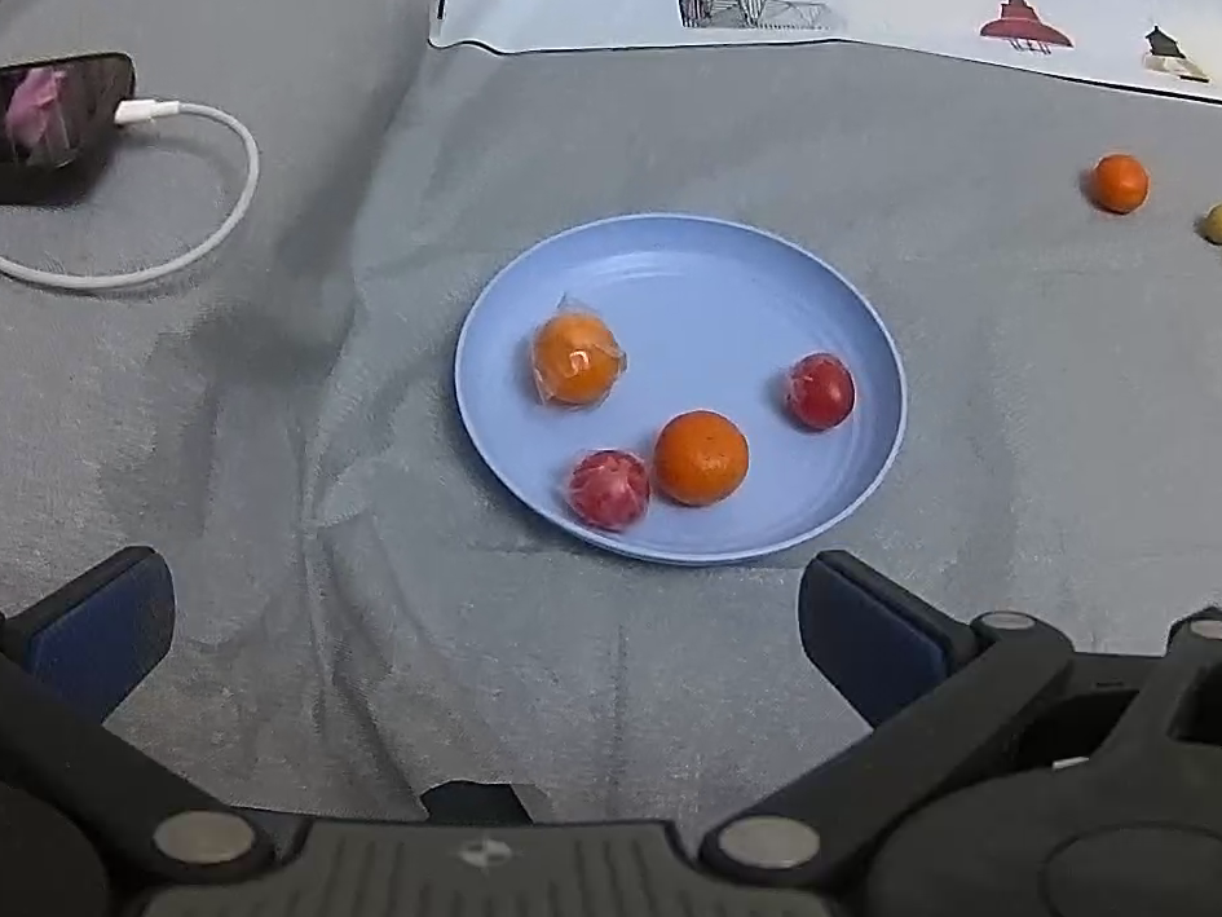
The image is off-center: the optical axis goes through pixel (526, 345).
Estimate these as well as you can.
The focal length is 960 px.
Assuming the axes x right, y down, z forward, what is the location of the plastic-wrapped red apple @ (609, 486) in mm relative to the camera? (45, 63, 369)
where is the phone relative to the camera? answer as x, y, z in mm, using x right, y down, z forward. (-162, -68, 301)
